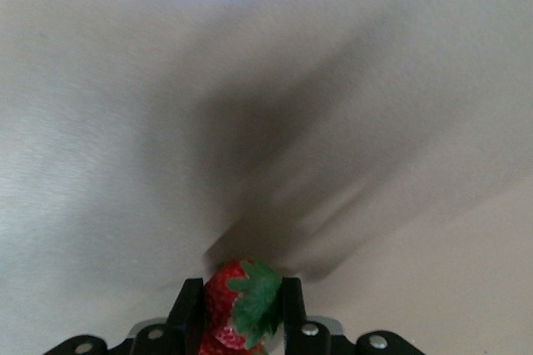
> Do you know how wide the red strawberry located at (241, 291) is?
The width across the red strawberry located at (241, 291) works out to 2.7 centimetres.
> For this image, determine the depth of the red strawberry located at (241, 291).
In this image, the depth of the red strawberry located at (241, 291) is roughly 14.5 centimetres.
